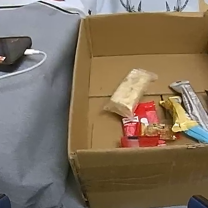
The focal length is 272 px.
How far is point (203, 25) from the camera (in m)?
0.51
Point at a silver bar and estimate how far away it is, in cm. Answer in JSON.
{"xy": [196, 106], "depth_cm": 44.3}
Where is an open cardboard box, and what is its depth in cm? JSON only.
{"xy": [174, 176], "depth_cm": 31.8}
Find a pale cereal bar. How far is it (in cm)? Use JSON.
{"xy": [131, 87], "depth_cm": 45.4}
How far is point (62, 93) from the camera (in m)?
0.43
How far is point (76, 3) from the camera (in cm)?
52.0
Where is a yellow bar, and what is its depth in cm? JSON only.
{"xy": [177, 115], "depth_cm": 38.6}
